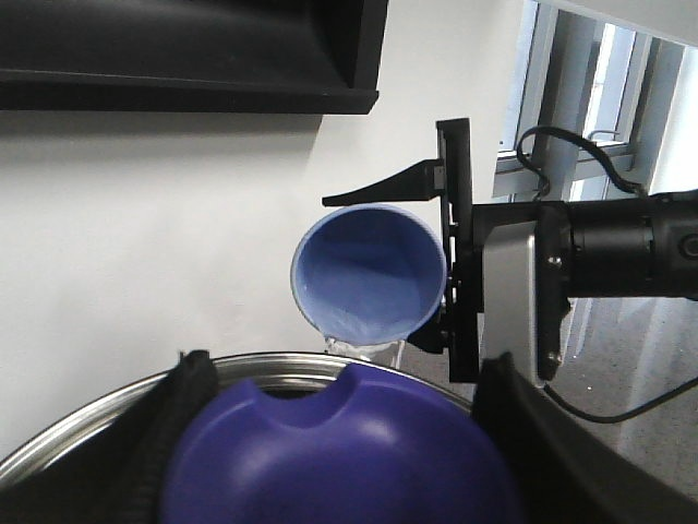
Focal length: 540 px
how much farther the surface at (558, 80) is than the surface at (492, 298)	51 in
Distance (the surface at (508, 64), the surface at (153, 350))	24 in
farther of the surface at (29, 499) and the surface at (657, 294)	The surface at (657, 294)
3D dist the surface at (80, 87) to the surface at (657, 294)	14 in
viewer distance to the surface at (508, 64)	31 in
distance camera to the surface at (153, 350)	20 in
